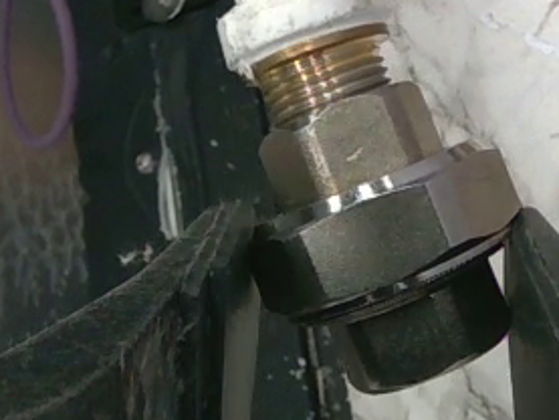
- Which is closer to the camera if you compare point column 176, row 190 and point column 293, row 215?
- That would be point column 293, row 215.
- Guess how far point column 297, row 182 is from the lens.
- The camera is 13.3 cm from point column 297, row 182.
- how far between point column 438, row 277 and point column 220, row 61
- The distance is about 41.2 cm.
- How far does point column 220, row 61 lie from the point of view of this shot?
- Close to 52.0 cm.
- Compared with point column 25, row 65, is point column 438, row 277 closer to the camera? Yes or no?
- yes
- For this image, determine the depth of point column 527, row 287.
- Estimated at 11.1 cm.
